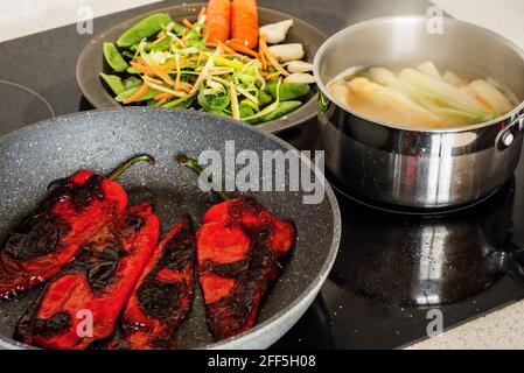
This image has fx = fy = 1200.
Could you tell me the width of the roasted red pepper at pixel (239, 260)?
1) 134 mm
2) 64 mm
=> 2) 64 mm
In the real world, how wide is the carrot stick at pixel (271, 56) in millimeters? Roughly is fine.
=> 5 mm
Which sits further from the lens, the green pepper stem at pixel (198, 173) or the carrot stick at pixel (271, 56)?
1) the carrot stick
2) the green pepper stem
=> 1) the carrot stick
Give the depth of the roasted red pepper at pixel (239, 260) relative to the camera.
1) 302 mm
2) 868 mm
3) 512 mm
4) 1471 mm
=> 2) 868 mm
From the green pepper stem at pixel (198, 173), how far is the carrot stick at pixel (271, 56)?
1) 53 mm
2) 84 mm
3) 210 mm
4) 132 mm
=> 3) 210 mm
